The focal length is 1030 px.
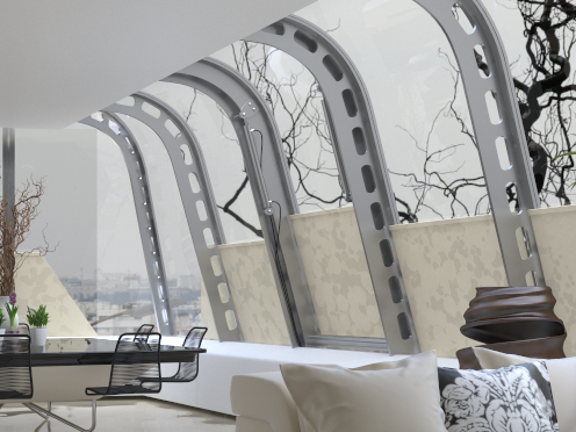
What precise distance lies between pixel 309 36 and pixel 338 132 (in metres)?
0.74

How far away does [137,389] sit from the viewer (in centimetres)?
797

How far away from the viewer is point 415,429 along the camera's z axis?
350cm

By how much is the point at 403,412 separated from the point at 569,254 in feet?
10.7

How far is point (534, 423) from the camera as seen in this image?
3722 mm

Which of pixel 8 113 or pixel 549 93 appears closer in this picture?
pixel 549 93

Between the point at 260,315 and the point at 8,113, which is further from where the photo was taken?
the point at 260,315

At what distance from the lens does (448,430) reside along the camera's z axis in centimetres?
370

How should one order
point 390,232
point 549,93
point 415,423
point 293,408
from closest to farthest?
point 415,423 < point 293,408 < point 549,93 < point 390,232

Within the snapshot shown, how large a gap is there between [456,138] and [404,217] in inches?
37.3

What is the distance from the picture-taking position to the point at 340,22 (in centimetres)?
757

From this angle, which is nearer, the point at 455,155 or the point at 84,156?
the point at 455,155

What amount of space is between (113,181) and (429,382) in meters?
8.75

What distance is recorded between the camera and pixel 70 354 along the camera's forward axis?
7.74 meters

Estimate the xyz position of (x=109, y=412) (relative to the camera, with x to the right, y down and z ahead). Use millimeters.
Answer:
(-1835, 2024, 10429)

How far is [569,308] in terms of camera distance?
6.58 meters

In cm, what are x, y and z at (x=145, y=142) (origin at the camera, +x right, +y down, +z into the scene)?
(-160, -82, 1161)

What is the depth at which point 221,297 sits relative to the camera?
1096cm

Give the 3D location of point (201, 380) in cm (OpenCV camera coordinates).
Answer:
(-89, 168, 1043)

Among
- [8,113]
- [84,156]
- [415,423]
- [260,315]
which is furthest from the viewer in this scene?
[84,156]

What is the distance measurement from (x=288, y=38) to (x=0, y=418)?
4.82m

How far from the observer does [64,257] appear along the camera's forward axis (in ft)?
39.5

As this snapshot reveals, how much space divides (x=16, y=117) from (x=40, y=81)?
170 cm
